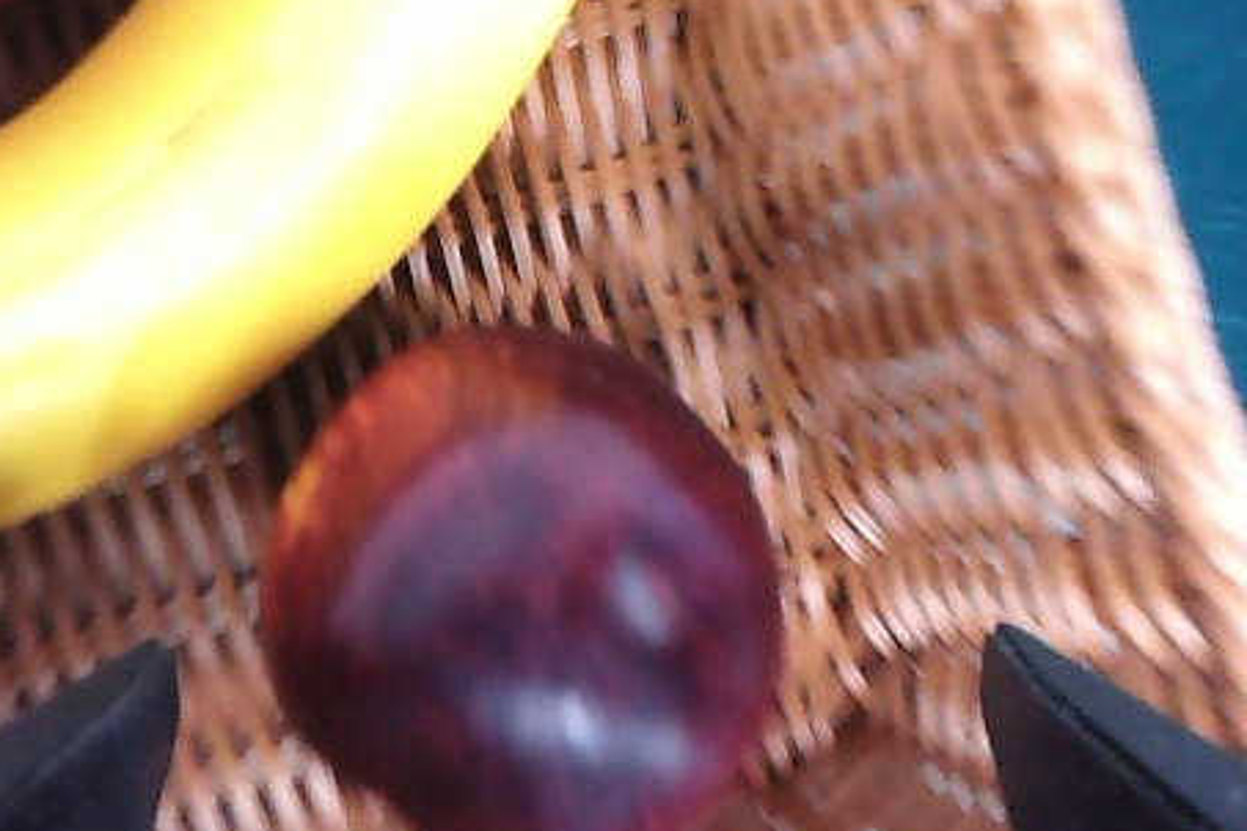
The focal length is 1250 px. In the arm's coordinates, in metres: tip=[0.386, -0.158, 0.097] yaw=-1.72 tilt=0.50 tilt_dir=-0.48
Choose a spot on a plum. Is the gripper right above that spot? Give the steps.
Plum: pixel (524, 601)
Going straight down, the gripper lands at: (594, 667)
Error right in the picture ≈ -0.007 m
Error up in the picture ≈ 0.007 m
Picture right, in the arm's axes = (cos(yaw), sin(yaw)) = (cos(-1.72), sin(-1.72)) = (-0.149, -0.989)
Picture up, in the arm's axes = (-sin(yaw), cos(yaw)) = (0.989, -0.149)
Move = error right × picture right + error up × picture up = -0.007 × (-0.149, -0.989) + 0.007 × (0.989, -0.149) = (0.008, 0.006) m
Target = tip + move = (0.386, -0.158) + (0.008, 0.006) = (0.394, -0.152) m
Distance to move = √(0.008² + 0.006²) = 0.010 m
Lined up (within 0.02 m)? 0.010 < 0.02, so yes
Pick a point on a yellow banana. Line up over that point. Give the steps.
Yellow banana: pixel (207, 174)
Going straight down, the gripper lands at: (594, 667)
Error right in the picture ≈ -0.039 m
Error up in the picture ≈ 0.053 m
Picture right, in the arm's axes = (cos(yaw), sin(yaw)) = (cos(-1.72), sin(-1.72)) = (-0.149, -0.989)
Picture up, in the arm's axes = (-sin(yaw), cos(yaw)) = (0.989, -0.149)
Move = error right × picture right + error up × picture up = -0.039 × (-0.149, -0.989) + 0.053 × (0.989, -0.149) = (0.058, 0.031) m
Target = tip + move = (0.386, -0.158) + (0.058, 0.031) = (0.444, -0.127) m
Distance to move = √(0.058² + 0.031²) = 0.066 m
Lined up to begin with (within 0.02 m)? 0.066 ≥ 0.02, so no
